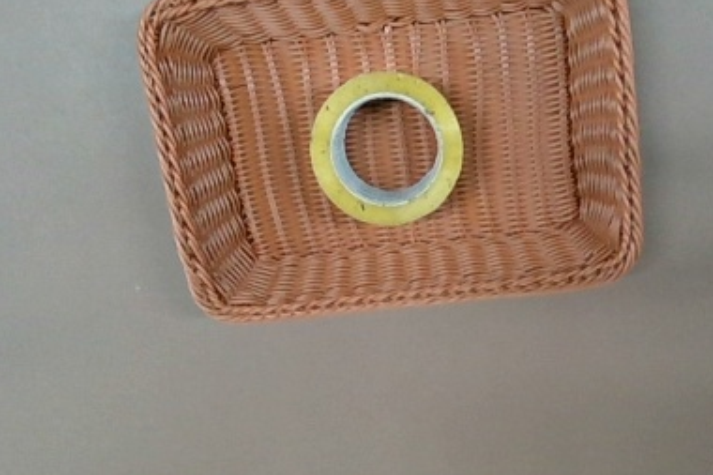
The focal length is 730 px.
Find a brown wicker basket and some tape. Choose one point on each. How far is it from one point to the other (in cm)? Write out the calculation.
Brown wicker basket: at (516, 30), depth ≈ 56.3 cm
Tape: at (379, 205), depth ≈ 55.9 cm
Offset across the image ≈ 17.2 cm
Depth offset = 56.3 − 55.9 = 0.4 cm
Distance = √(offset across the image² + depth offset²) = √(17.2² + 0.4²) = 17.2 cm
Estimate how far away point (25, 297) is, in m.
0.624
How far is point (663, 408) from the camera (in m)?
0.644
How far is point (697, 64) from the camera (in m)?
0.575
